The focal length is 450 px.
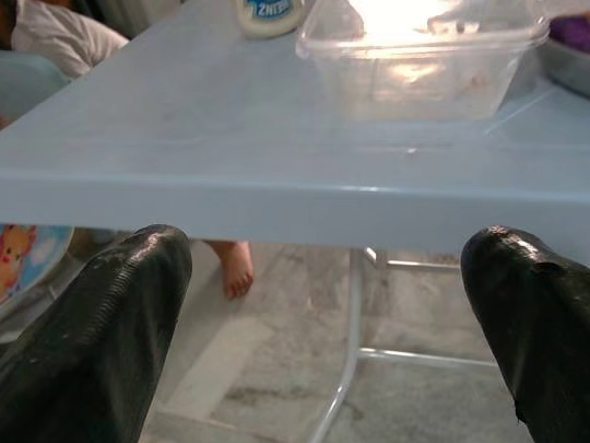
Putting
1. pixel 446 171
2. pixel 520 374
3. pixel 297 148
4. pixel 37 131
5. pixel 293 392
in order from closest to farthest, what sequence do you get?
pixel 520 374
pixel 446 171
pixel 297 148
pixel 37 131
pixel 293 392

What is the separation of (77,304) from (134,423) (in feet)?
0.074

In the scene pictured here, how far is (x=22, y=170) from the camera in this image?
0.282 m

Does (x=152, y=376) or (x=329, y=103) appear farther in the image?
(x=329, y=103)

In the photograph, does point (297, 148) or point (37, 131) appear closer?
point (297, 148)

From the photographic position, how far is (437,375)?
89.1 cm

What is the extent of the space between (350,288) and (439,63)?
0.575m

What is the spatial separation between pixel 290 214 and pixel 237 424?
0.764m

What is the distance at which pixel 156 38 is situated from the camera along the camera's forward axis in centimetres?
46.3

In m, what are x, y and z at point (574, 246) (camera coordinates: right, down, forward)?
(0.127, 0.012, 0.200)

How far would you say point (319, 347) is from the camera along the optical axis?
0.973m

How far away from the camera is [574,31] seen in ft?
0.744

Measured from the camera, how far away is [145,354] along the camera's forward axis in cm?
7.6

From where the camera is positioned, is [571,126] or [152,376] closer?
[152,376]

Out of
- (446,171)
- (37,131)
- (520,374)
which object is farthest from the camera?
(37,131)

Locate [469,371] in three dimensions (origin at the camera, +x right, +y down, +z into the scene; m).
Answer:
(0.347, 0.299, 0.878)

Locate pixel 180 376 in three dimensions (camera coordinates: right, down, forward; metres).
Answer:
(-0.248, 0.338, 0.964)

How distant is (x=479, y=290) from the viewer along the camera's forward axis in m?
0.093

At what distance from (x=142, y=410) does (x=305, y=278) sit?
1058 millimetres

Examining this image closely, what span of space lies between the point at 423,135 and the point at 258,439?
2.554 ft

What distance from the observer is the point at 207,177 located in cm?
24.1

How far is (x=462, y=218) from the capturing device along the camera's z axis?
207 mm

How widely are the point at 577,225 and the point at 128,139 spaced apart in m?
0.258
